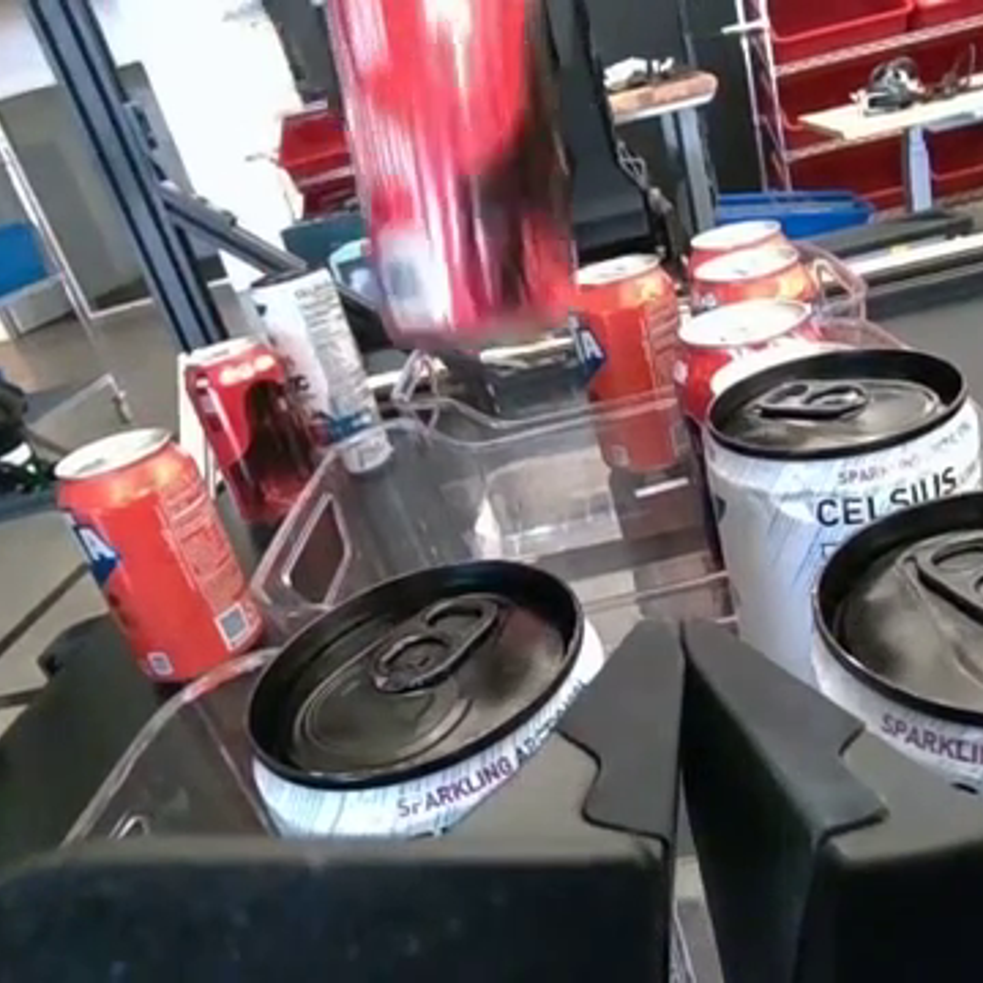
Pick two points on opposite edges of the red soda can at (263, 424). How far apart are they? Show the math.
Physical size: about 7.0 cm
Endpoints: (211, 449), (302, 407)
Size in pixels = sqrt((302 - 211)^2 + (449 - 407)^2) = 100 px
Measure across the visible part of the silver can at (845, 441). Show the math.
Physical size: about 6.6 cm
Endpoints: (730, 581), (921, 352)
Size in pixels = sqrt((921 - 730)^2 + (581 - 352)^2) = 298 px
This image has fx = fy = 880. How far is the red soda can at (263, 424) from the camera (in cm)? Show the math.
Depth = focal length * physical size / size in pixels = 880 * 7.0 / 100 = 61.6 cm
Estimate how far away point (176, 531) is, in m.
0.427
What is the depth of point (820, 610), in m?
0.122
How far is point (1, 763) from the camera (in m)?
0.438
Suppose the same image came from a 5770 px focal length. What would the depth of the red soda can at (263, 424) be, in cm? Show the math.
Depth = focal length * physical size / size in pixels = 5770 * 7.0 / 100 = 403.9 cm
